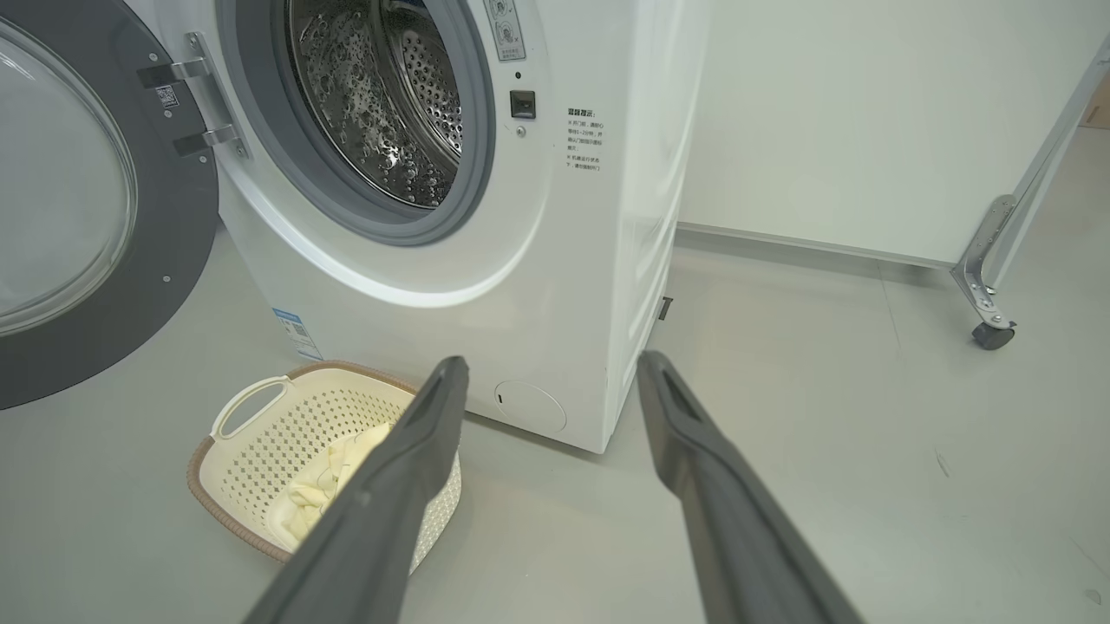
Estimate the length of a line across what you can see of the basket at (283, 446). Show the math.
Real span ≈ 22.5 cm
Edge pixels: (223, 524), (350, 363)
Span in the image = √((350 - 223)² + (524 - 363)²) = 205 px
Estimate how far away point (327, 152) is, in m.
0.524
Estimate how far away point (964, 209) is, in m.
0.806
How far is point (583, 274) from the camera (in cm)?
41.3
